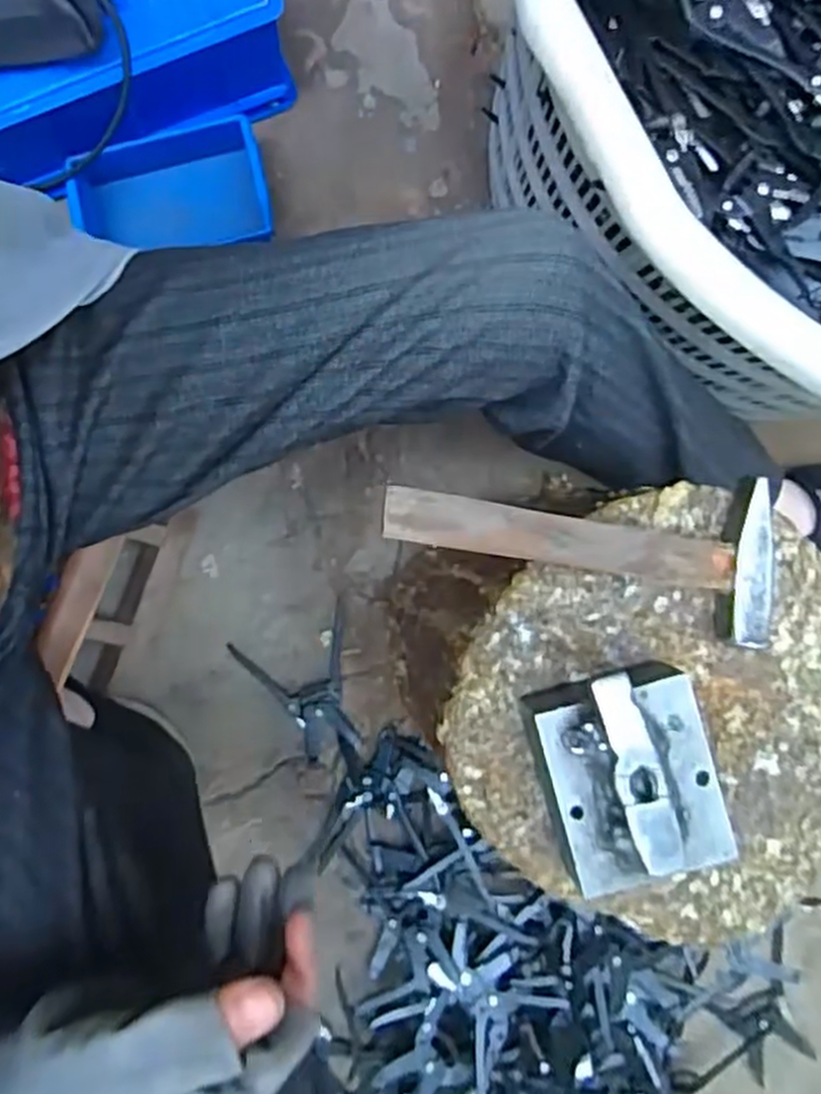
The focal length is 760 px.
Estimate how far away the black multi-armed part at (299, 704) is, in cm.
71.7
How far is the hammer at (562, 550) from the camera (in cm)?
41.7
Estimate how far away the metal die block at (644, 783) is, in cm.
38.8
